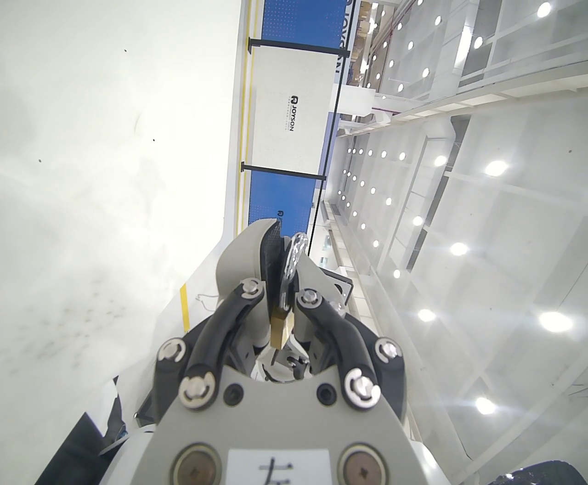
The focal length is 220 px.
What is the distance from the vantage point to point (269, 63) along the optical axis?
8.180 feet

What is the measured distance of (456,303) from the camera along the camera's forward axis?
6.75 m

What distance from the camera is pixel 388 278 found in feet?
29.93

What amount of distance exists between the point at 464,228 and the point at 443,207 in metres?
1.16

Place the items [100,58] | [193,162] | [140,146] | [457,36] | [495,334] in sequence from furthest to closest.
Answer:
[457,36] → [495,334] → [193,162] → [140,146] → [100,58]

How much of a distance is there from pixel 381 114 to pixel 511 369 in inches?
398.94

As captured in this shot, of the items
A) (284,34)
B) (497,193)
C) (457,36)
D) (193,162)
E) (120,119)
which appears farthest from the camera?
(457,36)

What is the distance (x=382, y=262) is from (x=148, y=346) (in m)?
10.12

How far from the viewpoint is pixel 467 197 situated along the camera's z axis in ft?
23.09

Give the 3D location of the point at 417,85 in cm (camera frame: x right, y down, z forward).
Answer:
(557.8, -667.2, 888.3)

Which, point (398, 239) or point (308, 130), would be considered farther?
point (398, 239)

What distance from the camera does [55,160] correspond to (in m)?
0.16

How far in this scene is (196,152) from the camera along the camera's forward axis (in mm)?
399

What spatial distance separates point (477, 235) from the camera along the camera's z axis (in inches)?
259.93

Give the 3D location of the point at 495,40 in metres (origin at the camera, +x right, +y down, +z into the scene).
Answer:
(6.519, -6.277, 5.840)

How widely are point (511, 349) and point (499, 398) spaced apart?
137.2cm

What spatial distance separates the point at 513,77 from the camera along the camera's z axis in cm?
521.5

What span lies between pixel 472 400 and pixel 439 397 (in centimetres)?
102.9

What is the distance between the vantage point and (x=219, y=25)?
1.198ft

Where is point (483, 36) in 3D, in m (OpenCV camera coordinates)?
(6.554, -6.814, 6.315)

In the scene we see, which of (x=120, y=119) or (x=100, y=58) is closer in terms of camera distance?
(x=100, y=58)

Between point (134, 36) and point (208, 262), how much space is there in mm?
2447
